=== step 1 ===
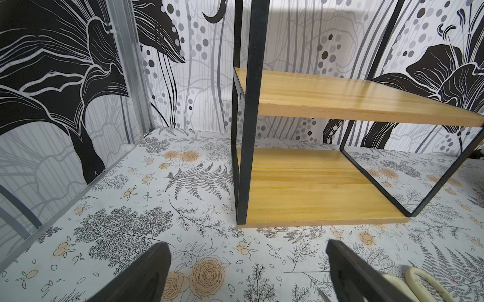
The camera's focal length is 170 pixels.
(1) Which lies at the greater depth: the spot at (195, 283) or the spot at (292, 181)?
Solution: The spot at (292, 181)
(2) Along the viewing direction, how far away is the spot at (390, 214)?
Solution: 28.6 cm
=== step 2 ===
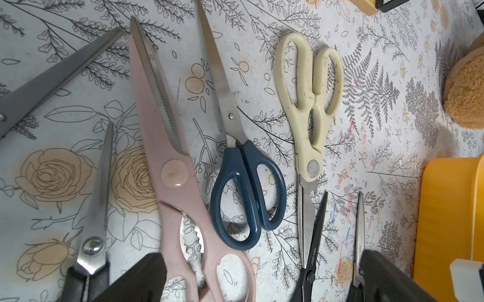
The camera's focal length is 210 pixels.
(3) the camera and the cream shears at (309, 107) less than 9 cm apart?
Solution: No
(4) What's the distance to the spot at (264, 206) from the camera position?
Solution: 16.3 cm
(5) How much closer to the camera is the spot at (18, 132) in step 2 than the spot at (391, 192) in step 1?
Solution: 24.0 cm
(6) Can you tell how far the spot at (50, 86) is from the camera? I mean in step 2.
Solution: 11.1 cm
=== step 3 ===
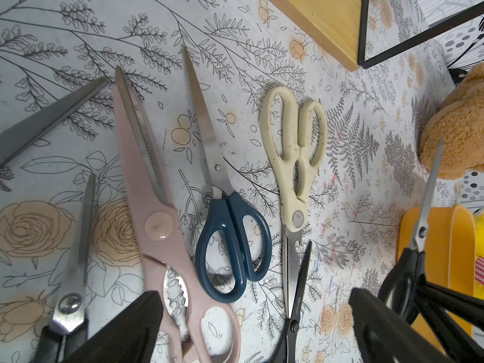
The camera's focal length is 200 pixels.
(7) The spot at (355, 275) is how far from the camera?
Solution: 25.3 cm
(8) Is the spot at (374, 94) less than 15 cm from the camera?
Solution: No
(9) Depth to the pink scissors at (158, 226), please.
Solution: 12.6 cm
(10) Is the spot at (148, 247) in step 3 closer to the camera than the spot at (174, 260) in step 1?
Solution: Yes
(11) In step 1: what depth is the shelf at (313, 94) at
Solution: 21.0 cm
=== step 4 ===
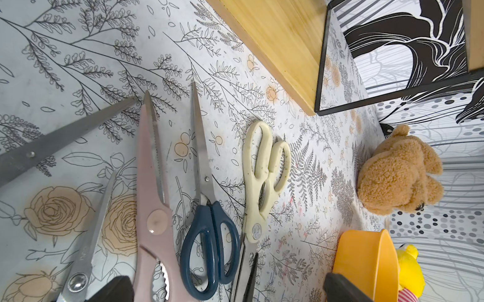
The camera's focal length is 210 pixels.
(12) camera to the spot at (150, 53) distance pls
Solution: 15.8 cm
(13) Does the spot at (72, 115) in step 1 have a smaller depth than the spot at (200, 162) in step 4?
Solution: No
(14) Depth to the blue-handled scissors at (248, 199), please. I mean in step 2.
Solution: 15.6 cm
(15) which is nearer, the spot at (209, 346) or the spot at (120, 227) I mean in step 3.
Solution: The spot at (120, 227)
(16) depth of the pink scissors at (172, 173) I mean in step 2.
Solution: 13.5 cm
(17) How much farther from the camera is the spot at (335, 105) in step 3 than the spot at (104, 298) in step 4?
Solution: 16.2 cm
